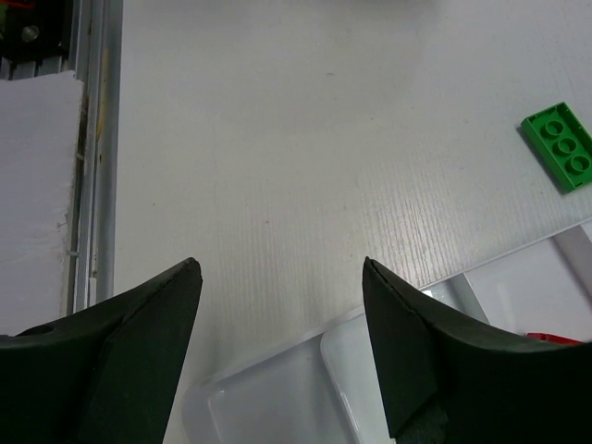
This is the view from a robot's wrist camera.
In this picture, how far from the camera is the point at (x=486, y=39)?
306mm.
How far away does the point at (x=80, y=143) sit from the point where this was shot?
342mm.
Estimate depth: the point at (x=334, y=135).
303mm.
What's the depth of the point at (x=7, y=235) in this frame?
320mm.
The point at (x=294, y=71) closer than the point at (x=120, y=420)?
No.
how far away is the point at (x=345, y=263) from the camera in this shot
275mm.
